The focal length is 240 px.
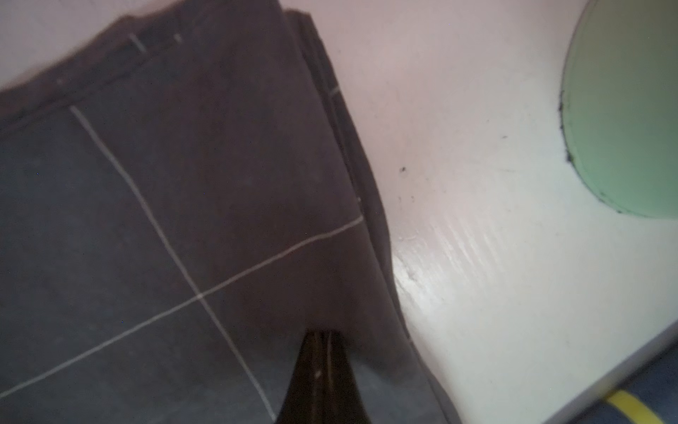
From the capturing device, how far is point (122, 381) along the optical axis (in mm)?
92

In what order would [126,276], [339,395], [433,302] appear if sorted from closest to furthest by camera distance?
[339,395], [126,276], [433,302]

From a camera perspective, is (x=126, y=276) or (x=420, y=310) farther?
(x=420, y=310)

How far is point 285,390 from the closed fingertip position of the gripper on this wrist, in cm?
2.8

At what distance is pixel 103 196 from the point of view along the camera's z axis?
0.082m

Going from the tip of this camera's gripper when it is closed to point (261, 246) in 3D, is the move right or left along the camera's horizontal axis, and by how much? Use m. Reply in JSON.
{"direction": "left", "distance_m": 0.026}

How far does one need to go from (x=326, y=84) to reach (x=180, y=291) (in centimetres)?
9.0

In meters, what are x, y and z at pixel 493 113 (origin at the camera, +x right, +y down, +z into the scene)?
(0.066, -0.037, 0.095)

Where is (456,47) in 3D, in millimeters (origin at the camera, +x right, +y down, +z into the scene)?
(49, -59, 91)

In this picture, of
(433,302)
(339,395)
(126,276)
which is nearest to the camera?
(339,395)

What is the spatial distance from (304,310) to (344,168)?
5.4 centimetres

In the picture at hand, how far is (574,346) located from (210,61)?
7.73 inches

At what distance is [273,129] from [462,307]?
10.8 cm

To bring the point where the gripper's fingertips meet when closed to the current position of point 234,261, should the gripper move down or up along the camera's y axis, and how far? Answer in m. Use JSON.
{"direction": "up", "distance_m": 0.033}

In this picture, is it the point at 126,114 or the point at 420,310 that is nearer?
the point at 126,114

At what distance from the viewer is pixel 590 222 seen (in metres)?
0.106

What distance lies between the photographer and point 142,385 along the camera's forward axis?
94 mm

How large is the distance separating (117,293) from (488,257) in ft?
0.494

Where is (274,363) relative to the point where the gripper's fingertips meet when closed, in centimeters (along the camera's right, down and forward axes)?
(-2.3, 0.8, 0.3)

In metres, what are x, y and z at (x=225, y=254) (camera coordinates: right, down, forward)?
(-0.039, 0.015, 0.090)

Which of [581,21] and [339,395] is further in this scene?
[581,21]

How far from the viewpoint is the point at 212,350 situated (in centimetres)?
9.6

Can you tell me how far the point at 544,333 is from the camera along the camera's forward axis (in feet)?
0.372

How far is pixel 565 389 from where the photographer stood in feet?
0.392

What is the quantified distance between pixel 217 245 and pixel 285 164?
3.8cm

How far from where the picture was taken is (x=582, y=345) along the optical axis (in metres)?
0.116

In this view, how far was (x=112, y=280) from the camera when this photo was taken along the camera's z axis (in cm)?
8.6
